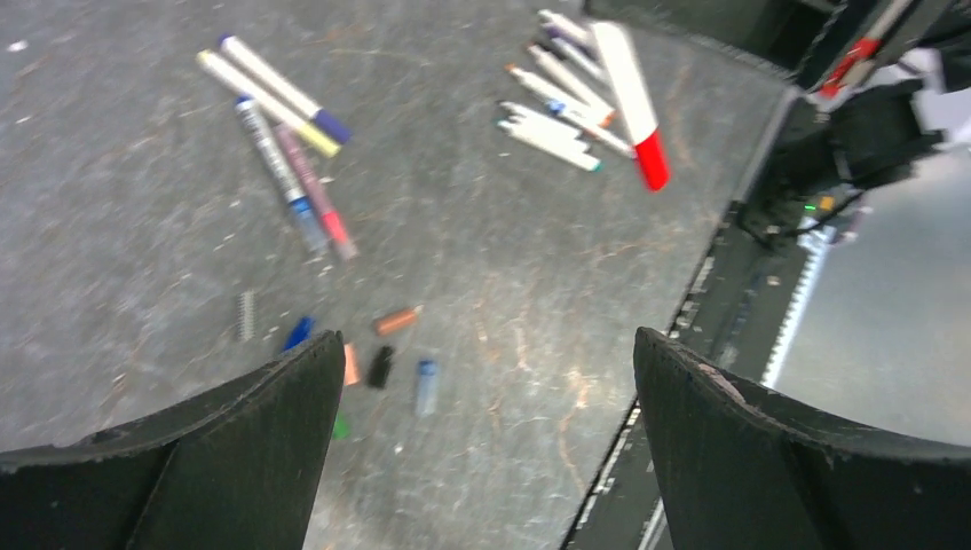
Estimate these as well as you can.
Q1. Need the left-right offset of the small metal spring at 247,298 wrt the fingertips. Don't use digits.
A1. Seven inches left

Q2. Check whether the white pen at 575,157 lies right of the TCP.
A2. Yes

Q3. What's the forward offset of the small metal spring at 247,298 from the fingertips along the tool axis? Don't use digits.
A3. Six inches

